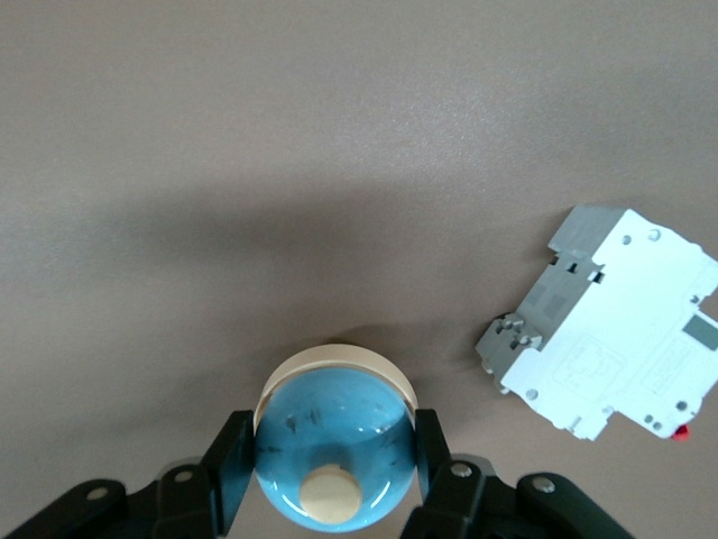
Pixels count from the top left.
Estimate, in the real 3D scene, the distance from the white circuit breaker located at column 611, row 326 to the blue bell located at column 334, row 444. About 10.1 cm.
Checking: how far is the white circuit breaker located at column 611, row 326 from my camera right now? About 14.7 cm.
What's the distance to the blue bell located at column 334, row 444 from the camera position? About 13.0 cm.
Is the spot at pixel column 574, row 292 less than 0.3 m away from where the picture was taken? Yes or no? Yes.
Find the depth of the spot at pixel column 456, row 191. About 17.1 cm.
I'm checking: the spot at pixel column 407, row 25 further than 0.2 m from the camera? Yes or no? No.
